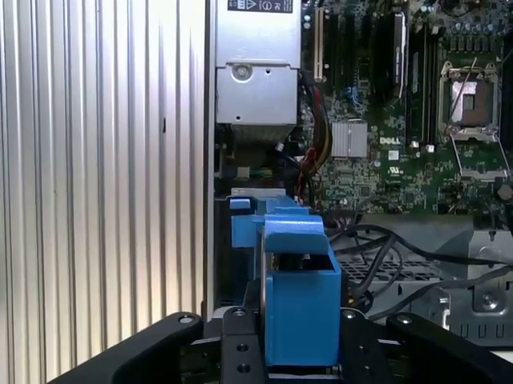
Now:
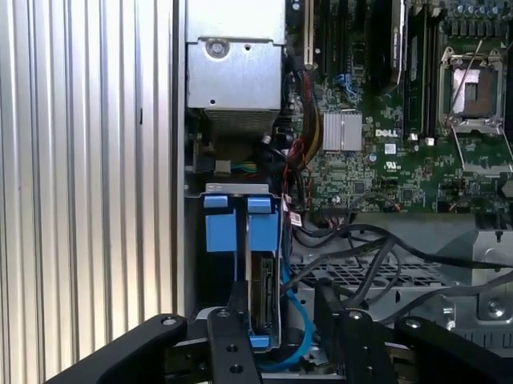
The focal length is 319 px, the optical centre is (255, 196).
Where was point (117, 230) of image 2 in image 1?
[142, 230]
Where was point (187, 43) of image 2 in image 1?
[217, 68]
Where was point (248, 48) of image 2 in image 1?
[268, 71]
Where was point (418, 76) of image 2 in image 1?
[419, 88]
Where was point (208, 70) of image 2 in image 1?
[234, 90]
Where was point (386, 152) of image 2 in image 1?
[390, 158]
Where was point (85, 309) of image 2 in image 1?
[113, 301]
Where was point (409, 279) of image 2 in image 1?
[410, 274]
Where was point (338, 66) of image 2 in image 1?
[346, 80]
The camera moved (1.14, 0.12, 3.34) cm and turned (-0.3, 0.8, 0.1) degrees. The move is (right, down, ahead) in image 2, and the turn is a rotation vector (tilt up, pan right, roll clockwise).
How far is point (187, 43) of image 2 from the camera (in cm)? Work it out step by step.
Same point in image 1: (217, 68)
Lens distortion: small
With the camera's turn undone = (217, 68) rotated by (0.3, -0.8, -0.1) degrees = (212, 66)
Parallax in x = 212 − 187 = 25 px
Pixels from centre = 212 − 255 = -43 px
Depth = (focal length × move right − pixels from centre × move ahead) ÷ parallax = (319 × 1.14 − (-43) × 3.34) ÷ 25 = (363.66 − (-143.62)) ÷ 25 = 507.28 ÷ 25 = 20.3 cm
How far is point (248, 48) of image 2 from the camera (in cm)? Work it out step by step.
Same point in image 1: (268, 71)
Lens distortion: small
With the camera's turn undone = (268, 71) rotated by (0.3, -0.8, -0.1) degrees = (263, 69)
Parallax in y = 69 − 48 = 21 px
Pixels from centre = 69 − 196 = -127 px
Depth = (focal length × move down − pixels from centre × move ahead) ÷ parallax = (319 × 0.12 − (-127) × 3.34) ÷ 21 = (38.28 − (-424.18)) ÷ 21 = 462.46 ÷ 21 = 22.0 cm
